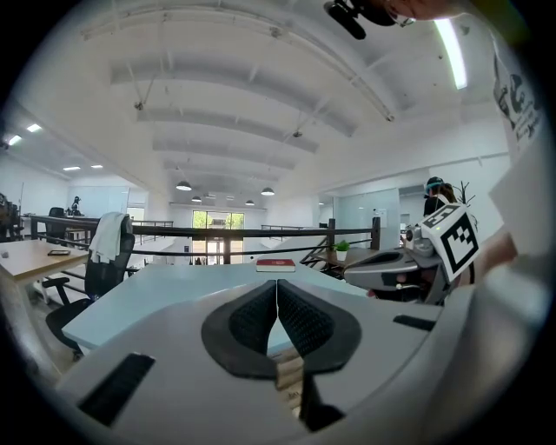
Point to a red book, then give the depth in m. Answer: (x=276, y=265), 0.9 m
